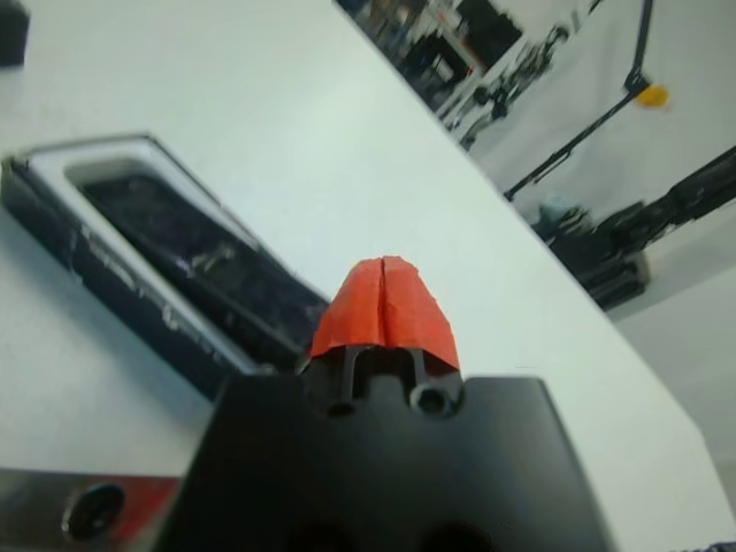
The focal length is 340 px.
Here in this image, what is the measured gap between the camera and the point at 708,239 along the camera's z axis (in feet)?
8.085

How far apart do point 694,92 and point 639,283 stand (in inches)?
54.82

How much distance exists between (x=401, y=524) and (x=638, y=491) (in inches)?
15.21

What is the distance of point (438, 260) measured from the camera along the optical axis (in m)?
0.287

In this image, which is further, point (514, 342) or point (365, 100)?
point (365, 100)

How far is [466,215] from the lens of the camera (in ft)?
1.303

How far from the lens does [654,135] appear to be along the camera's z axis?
2.570 metres

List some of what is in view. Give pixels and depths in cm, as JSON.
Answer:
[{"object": "box", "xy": [70, 235], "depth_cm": 9.8}]

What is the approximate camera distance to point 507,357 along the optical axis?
0.906ft

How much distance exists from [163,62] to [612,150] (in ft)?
11.142

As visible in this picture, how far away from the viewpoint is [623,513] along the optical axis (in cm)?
26.8

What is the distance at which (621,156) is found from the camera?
2.722m

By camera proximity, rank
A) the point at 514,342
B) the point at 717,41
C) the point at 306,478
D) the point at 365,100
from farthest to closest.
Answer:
1. the point at 717,41
2. the point at 365,100
3. the point at 514,342
4. the point at 306,478

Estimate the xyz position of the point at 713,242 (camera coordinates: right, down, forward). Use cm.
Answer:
(239.2, -39.8, 240.6)

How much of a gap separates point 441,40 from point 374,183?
3.753 metres

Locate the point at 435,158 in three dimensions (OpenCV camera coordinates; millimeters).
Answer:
(71, -178, 437)

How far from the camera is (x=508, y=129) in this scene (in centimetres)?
299.3

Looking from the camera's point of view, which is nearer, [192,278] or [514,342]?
[192,278]
